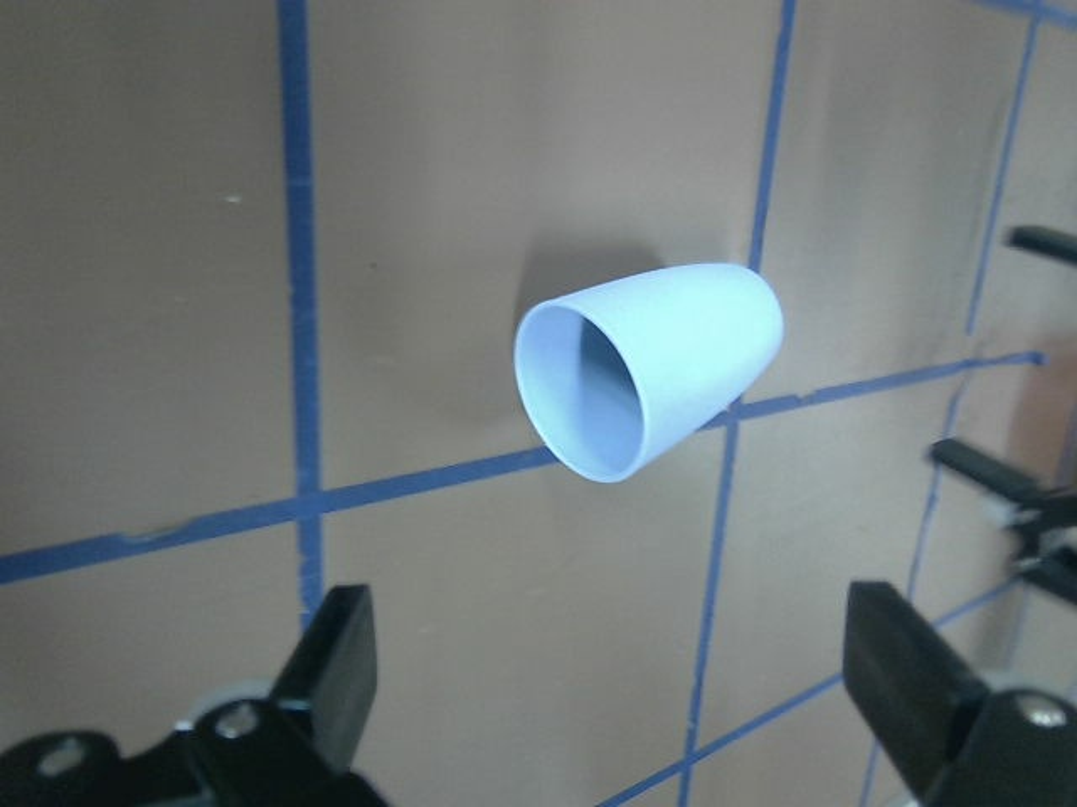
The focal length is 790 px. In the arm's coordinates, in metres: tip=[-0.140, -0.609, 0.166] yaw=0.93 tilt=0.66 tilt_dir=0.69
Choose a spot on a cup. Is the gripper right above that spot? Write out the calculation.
Cup: pixel (633, 360)
Where the gripper would land: (312, 381)
Error right in the picture: about 0.096 m
Error up in the picture: about 0.005 m
Picture right, in the arm's axes = (cos(yaw), sin(yaw)) = (cos(0.93), sin(0.93)) = (0.598, 0.802)
Picture up, in the arm's axes = (-sin(yaw), cos(yaw)) = (-0.802, 0.598)
Move = error right * picture right + error up * picture up = 0.096 * (0.598, 0.802) + 0.005 * (-0.802, 0.598) = (0.053, 0.080) m
Goal = tip + move = (-0.140, -0.609) + (0.053, 0.080) = (-0.087, -0.529) m
Length of the move = sqrt(0.053^2 + 0.080^2) = 0.096 m
Lined up (within 0.02 m)? 0.096 >= 0.02, so no
